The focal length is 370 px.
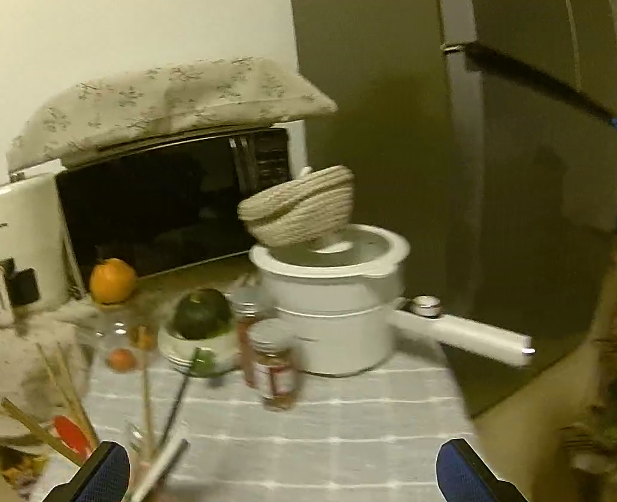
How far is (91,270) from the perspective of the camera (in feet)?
1.941

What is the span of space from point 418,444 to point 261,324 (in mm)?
252

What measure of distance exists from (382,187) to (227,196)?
324 millimetres

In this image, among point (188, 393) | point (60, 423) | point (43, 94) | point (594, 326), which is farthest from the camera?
point (594, 326)

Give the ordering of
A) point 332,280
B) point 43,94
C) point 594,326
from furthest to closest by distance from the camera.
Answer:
point 594,326
point 43,94
point 332,280

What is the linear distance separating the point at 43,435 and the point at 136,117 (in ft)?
1.676

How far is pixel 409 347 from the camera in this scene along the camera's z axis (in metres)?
0.589

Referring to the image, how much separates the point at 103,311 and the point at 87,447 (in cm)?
32.7

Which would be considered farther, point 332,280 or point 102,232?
point 102,232

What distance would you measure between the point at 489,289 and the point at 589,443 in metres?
0.329

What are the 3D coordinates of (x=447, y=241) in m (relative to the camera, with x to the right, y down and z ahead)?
(0.246, -0.026, 0.626)

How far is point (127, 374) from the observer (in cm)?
55.2

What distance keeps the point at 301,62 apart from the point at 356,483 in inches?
39.72

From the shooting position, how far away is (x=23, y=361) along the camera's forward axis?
0.544 metres

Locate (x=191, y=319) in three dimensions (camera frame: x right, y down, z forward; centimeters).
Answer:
(-18.3, 10.3, 55.0)

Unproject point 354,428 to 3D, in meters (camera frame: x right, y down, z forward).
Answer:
(0.062, 0.223, 0.428)

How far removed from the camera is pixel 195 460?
383 mm

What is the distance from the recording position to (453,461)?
0.088 metres

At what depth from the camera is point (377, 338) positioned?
518 millimetres

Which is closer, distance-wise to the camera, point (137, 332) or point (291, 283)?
point (291, 283)

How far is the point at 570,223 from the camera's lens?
0.732m

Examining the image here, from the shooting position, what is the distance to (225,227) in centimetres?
69.5

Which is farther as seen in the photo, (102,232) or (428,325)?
(102,232)
